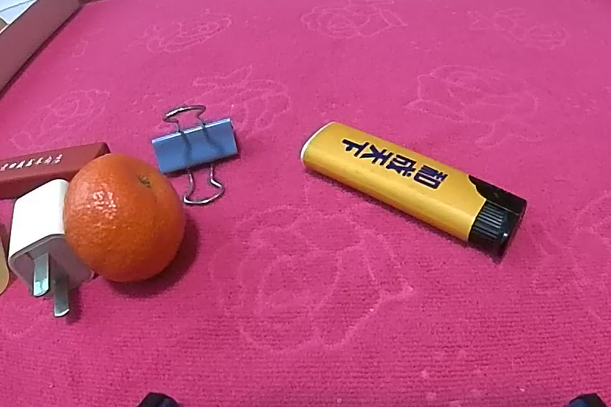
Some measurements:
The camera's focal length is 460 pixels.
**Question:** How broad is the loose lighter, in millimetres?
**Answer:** 21

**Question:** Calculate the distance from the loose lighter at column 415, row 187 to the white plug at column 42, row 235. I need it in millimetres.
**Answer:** 121

